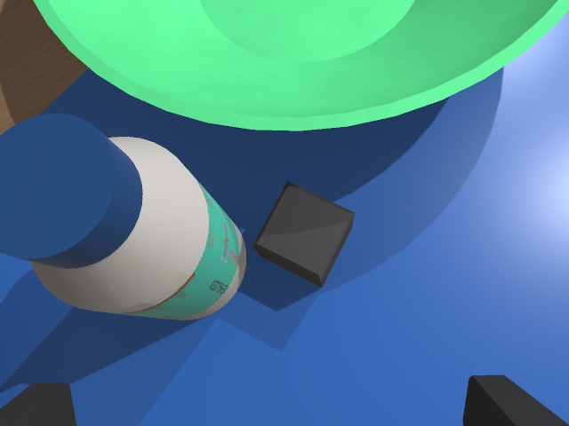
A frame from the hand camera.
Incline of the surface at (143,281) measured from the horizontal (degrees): 62 degrees
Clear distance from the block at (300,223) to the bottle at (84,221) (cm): 0.6 centimetres
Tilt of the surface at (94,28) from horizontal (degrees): 49 degrees
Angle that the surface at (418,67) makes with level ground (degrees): 44 degrees
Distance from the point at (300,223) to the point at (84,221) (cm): 8.0 centimetres
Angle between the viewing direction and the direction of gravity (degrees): 16 degrees
